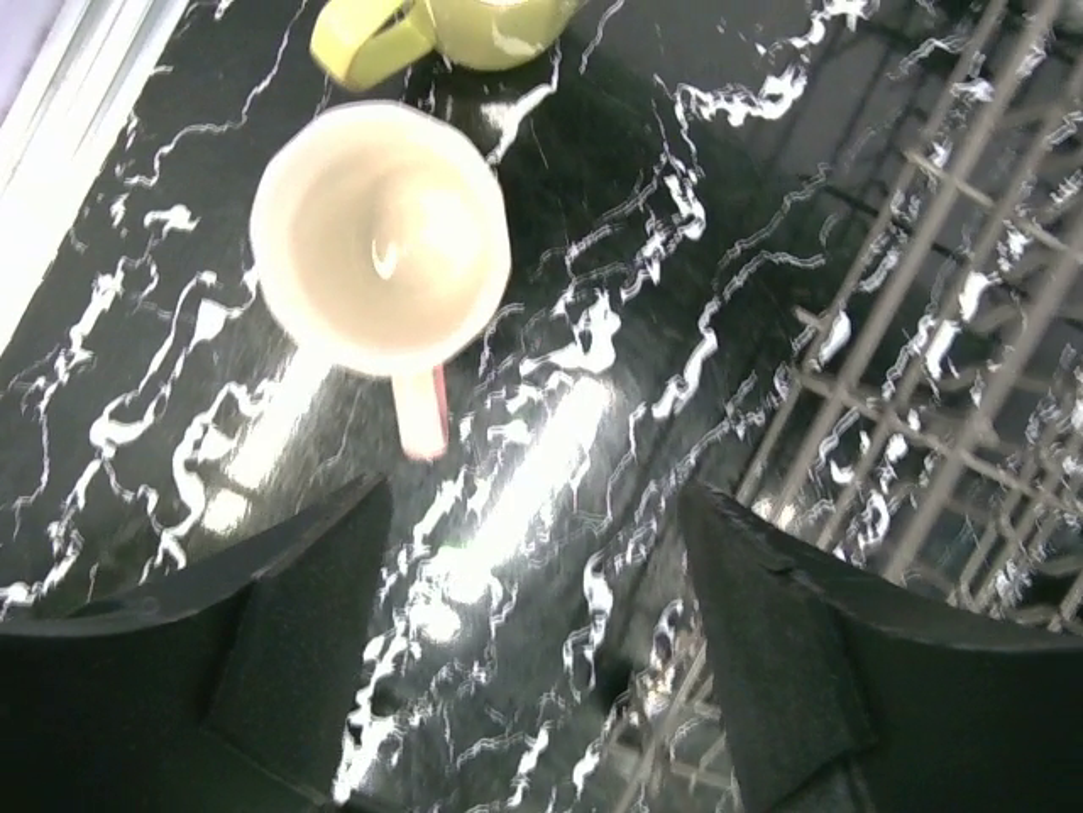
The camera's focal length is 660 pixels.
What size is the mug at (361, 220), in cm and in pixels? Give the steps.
True size ≈ 8.2 cm
Opposite edges: (286, 144), (474, 335)
Size in the image = √((474 − 286)² + (335 − 144)²) = 268 px
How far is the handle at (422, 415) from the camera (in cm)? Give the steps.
True size ≈ 1.8 cm
Opposite edges: (396, 419), (445, 412)
Size in the image = √((445 − 396)² + (419 − 412)²) = 49 px
Depth = focal length × true size ÷ size in the image = 660 × 1.8 ÷ 49 = 24.2 cm
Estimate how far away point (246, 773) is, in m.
0.077
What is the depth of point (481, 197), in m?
0.209
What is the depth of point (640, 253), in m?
0.331
